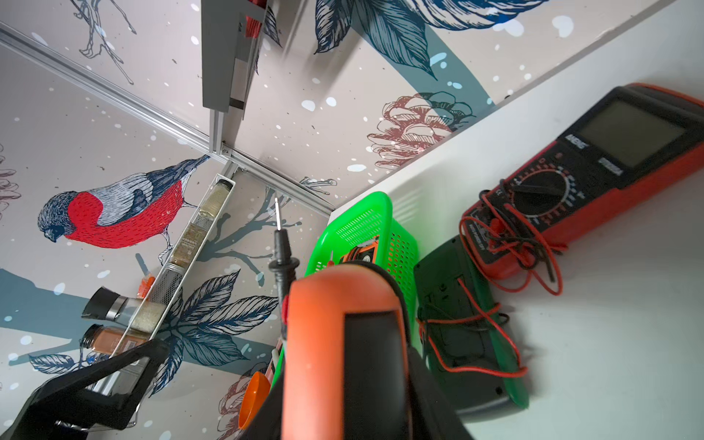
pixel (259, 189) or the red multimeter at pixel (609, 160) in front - the red multimeter at pixel (609, 160)
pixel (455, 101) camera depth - 0.448 meters
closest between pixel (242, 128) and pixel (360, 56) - pixel (360, 56)
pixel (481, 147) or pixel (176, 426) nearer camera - pixel (481, 147)
